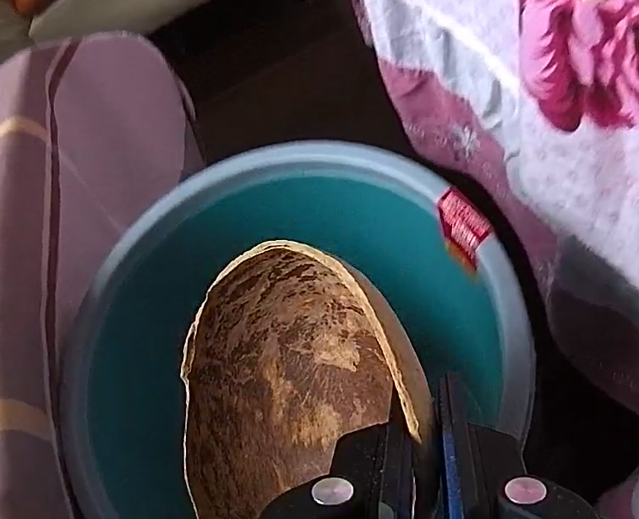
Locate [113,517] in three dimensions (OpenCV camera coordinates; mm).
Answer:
(-102, 118, 210)

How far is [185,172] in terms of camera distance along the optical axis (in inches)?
19.30

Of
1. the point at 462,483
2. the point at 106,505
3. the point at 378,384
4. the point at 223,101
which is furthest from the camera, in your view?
the point at 223,101

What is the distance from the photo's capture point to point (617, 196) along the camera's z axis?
0.211 m

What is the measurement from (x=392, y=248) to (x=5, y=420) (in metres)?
0.227

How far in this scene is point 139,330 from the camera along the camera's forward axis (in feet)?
0.961

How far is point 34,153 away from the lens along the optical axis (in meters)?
0.310

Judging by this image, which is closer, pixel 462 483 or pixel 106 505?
pixel 462 483

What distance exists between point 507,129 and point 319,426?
27.1 centimetres

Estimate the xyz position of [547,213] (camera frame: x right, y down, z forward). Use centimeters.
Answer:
(11.5, -2.4, 24.6)

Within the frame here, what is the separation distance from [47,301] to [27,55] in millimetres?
242

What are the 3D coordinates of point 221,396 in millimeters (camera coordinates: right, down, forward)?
(-34, 45, 168)

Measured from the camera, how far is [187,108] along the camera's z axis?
1.767 ft

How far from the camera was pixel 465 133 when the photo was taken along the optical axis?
1.532 ft

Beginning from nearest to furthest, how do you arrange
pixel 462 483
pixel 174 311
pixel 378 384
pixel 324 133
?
pixel 462 483, pixel 378 384, pixel 174 311, pixel 324 133

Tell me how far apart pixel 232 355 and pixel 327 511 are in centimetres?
9.9

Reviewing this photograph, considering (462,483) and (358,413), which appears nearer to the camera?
(462,483)

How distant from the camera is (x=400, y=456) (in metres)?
0.089

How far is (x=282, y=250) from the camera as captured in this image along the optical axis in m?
0.145

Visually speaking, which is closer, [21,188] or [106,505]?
[106,505]

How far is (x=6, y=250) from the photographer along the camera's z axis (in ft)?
0.819

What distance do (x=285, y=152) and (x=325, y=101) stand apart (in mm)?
747

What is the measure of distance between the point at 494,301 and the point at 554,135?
3.23 inches
